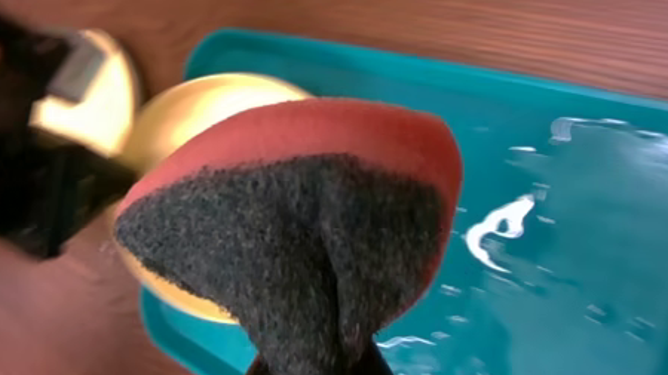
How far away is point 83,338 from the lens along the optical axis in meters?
0.532

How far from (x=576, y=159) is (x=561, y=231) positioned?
0.150 feet

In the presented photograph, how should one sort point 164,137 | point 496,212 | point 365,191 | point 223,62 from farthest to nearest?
point 223,62 > point 164,137 > point 496,212 > point 365,191

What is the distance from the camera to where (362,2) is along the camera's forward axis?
1.195ft

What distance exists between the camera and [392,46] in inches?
13.93

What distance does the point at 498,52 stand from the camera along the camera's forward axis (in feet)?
1.048

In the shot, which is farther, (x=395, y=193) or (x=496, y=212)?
(x=496, y=212)

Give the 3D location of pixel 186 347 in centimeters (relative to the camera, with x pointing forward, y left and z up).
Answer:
(44.7, 13.6, -14.7)

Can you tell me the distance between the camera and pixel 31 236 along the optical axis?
0.847ft

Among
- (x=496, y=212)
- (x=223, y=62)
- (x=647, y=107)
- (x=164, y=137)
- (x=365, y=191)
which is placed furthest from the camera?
(x=223, y=62)

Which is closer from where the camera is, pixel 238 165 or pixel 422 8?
pixel 238 165

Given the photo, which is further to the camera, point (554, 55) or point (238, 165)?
point (554, 55)

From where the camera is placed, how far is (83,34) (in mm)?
275

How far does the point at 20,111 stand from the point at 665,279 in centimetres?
37.6

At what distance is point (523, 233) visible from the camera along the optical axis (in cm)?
31.3

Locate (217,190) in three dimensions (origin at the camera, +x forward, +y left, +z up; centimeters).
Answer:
(7.3, 1.8, 0.0)

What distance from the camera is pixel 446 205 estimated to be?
0.077 meters

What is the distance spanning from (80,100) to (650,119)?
33.4 cm

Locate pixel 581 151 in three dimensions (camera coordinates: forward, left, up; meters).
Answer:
(0.296, -0.150, 0.022)

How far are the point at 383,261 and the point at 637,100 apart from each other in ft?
0.901

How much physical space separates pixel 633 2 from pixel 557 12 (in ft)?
0.133

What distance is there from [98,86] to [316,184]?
51.2 centimetres

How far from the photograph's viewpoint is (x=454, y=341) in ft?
1.100
